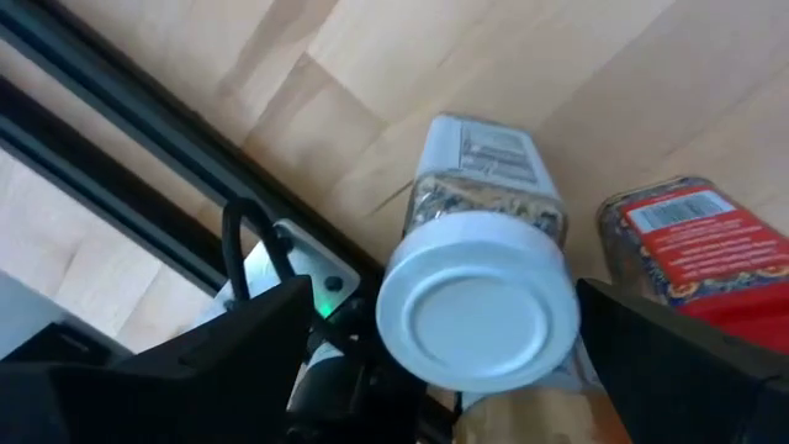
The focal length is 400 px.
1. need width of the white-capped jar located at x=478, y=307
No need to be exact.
4 centimetres
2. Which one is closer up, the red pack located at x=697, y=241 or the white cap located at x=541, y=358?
The white cap
